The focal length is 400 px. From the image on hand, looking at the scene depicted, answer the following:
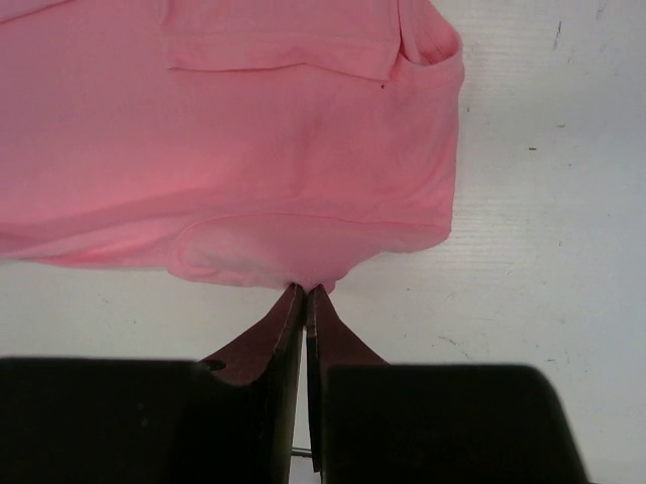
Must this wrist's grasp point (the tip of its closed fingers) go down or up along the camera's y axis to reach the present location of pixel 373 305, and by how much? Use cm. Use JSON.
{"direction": "down", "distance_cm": 3.1}

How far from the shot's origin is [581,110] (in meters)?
0.254

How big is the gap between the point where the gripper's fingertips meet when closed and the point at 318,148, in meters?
0.162

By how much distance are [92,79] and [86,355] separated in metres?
0.266

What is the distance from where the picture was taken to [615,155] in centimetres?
26.0

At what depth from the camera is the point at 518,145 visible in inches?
10.52

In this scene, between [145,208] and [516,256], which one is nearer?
[516,256]

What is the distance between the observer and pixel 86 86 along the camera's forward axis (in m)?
0.293

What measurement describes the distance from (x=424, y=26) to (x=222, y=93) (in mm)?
143

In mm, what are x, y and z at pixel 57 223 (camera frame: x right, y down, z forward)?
(-230, -21, 339)

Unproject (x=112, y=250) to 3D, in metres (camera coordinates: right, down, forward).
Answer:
(-0.184, 0.002, 0.342)

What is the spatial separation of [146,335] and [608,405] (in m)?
0.415

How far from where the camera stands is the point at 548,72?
9.80 inches

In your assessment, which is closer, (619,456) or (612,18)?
(612,18)

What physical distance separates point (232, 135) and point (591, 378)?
0.348m

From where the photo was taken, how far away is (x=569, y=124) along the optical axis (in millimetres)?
258

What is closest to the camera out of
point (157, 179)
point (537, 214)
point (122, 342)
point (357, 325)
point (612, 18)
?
point (612, 18)

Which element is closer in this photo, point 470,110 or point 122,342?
point 470,110

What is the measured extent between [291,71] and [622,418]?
389 millimetres

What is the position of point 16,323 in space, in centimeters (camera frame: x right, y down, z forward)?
(-31.0, 7.6, 39.5)

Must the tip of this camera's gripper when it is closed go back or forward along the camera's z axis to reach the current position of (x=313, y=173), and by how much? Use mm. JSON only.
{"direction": "forward", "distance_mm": 142}

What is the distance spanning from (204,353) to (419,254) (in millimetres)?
220

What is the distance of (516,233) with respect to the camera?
0.948ft

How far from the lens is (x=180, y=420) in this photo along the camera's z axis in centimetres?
3.1

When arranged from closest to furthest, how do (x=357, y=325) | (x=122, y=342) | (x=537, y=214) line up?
(x=537, y=214), (x=357, y=325), (x=122, y=342)

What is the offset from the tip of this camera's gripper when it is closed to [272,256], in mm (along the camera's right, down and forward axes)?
(-34, -10, 161)

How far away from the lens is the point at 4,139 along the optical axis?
319 mm
